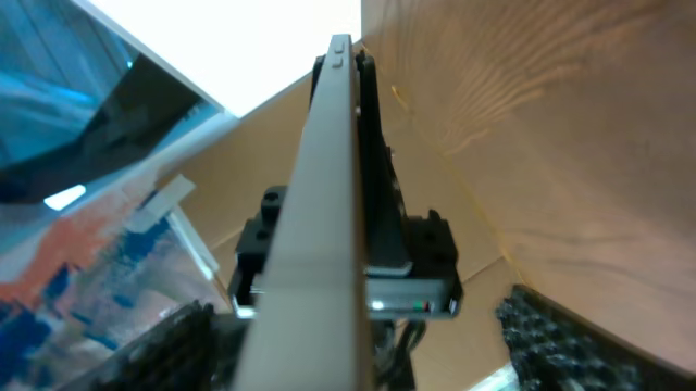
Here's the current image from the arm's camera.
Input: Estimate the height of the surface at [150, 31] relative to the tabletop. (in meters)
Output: 0.337 m
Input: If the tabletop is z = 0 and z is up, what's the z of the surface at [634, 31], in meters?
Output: 0.000 m
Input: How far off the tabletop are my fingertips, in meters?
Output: 0.247 m
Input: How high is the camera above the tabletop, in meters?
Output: 0.227 m
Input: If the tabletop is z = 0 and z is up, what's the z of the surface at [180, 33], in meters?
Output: 0.306 m
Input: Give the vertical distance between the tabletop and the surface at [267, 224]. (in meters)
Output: 0.268 m
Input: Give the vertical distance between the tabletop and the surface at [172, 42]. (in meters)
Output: 0.325 m
